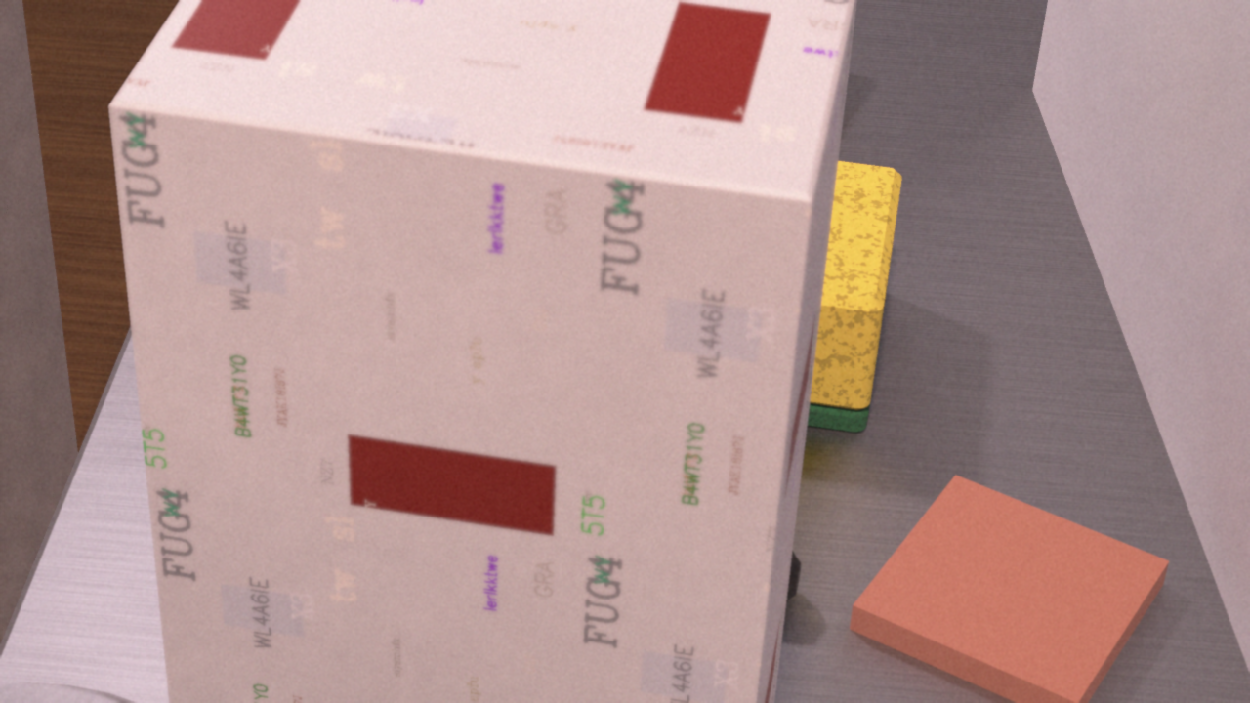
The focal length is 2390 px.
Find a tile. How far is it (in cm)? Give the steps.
Pixel: (1010, 597)
Edge pixels: (899, 546), (1123, 645)
Apparent size = sqrt((1123 - 899)^2 + (645 - 546)^2) = 245 px
Actual size: about 5.2 cm
Depth = focal length * actual size / apparent size = 2390 * 5.2 / 245 = 50.7 cm
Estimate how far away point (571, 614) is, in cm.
38.4
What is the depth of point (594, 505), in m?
0.370
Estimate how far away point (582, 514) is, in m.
0.371
